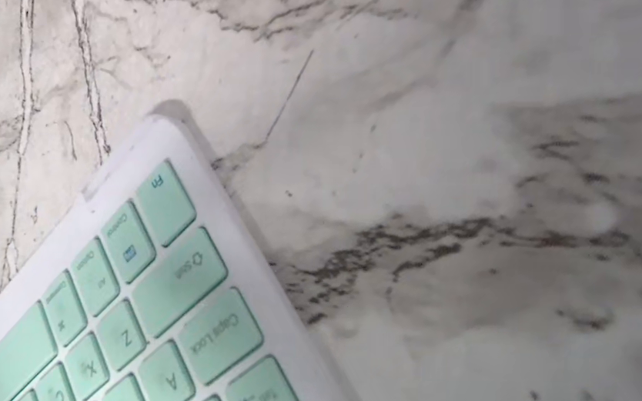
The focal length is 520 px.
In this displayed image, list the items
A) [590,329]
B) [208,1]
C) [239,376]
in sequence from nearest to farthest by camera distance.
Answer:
[590,329] → [239,376] → [208,1]

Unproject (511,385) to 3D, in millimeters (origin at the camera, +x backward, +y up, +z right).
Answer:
(-96, -29, 29)

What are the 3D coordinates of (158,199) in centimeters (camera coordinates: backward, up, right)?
(-13.3, 0.0, -4.4)

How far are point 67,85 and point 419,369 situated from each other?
0.13 meters

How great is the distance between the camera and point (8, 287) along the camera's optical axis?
15.8 centimetres

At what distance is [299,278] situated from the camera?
0.375 ft

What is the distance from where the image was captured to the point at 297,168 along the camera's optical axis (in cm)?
11.8

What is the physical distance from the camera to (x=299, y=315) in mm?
113

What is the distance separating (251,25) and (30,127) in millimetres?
95

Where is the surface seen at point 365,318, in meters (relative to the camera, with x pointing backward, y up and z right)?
(-0.108, -0.022, 0.007)

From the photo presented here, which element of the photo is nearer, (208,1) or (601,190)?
(601,190)

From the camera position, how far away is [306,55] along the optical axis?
122 mm

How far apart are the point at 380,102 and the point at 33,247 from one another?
12.3 centimetres

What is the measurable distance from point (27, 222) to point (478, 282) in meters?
0.14

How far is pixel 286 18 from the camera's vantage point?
0.412 feet

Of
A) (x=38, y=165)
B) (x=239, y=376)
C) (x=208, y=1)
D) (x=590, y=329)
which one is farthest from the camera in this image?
(x=38, y=165)

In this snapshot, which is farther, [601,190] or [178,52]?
[178,52]

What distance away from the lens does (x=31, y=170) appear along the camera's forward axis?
164 millimetres

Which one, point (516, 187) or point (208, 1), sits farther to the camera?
point (208, 1)

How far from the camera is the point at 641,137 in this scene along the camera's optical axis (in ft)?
0.31

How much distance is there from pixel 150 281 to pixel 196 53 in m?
0.06

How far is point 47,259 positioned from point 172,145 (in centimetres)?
6.0

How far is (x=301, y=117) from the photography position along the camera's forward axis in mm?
120
